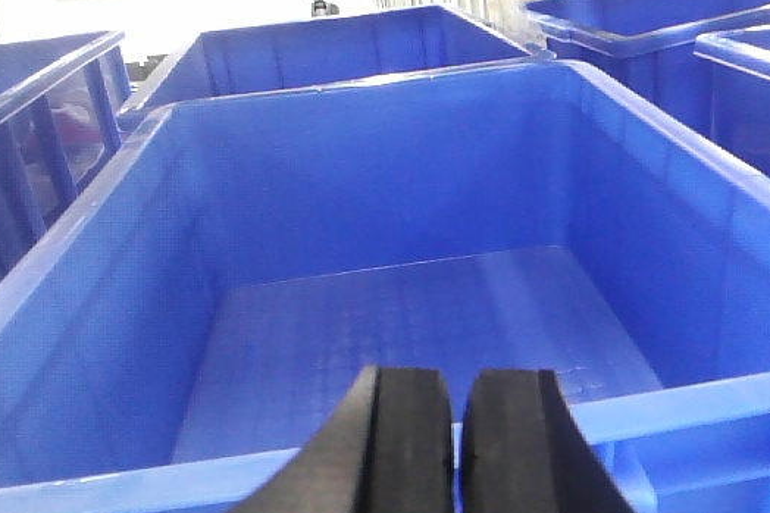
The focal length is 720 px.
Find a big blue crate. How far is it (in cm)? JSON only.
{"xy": [299, 53], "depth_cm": 93.5}
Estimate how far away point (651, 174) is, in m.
0.415
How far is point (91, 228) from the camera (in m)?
0.354
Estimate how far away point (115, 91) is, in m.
0.880
